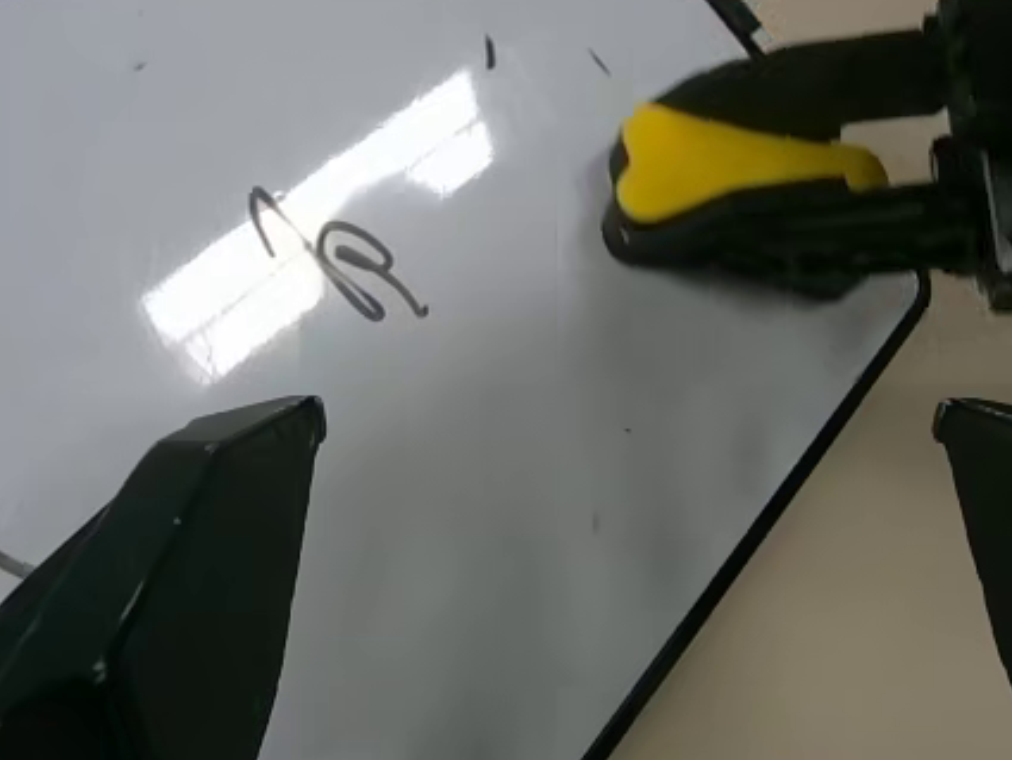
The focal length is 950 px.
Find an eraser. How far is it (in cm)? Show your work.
Location: (736, 167)
Edges: (625, 163), (879, 163)
Size in the image = 879 - 625 = 254 px
Physical size ~ 5.9 cm
Depth = focal length * physical size / size in the image = 950 * 5.9 / 254 = 22.1 cm
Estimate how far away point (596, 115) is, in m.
0.225
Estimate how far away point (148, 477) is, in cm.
7.4
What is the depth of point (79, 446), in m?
0.158
